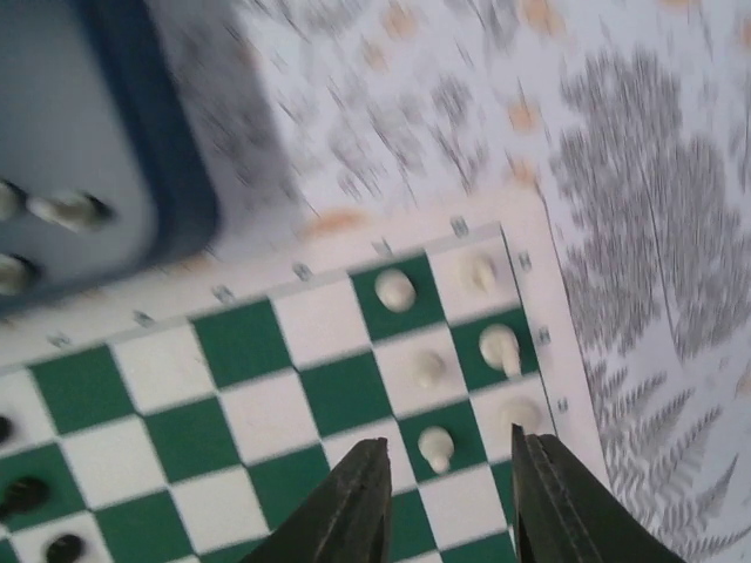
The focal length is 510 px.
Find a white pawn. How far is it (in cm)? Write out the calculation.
Position in the image: (435, 445)
Endpoints: (425, 431), (449, 464)
Apparent size = sqrt((449 - 425)**2 + (464 - 431)**2) = 41 px
True size ~ 2.0 cm
Distance = focal length * true size / apparent size = 510 * 2.0 / 41 = 24.9 cm
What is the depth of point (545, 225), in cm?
23.8
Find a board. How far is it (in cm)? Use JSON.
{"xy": [190, 411], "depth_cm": 23.1}
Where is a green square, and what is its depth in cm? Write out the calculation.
Position in the image: (80, 381)
Endpoints: (46, 401), (120, 377)
Apparent size = sqrt((120 - 46)**2 + (401 - 377)**2) = 78 px
True size ~ 3.4 cm
Distance = focal length * true size / apparent size = 510 * 3.4 / 78 = 22.2 cm
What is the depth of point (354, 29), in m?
0.22
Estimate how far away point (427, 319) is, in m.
0.24
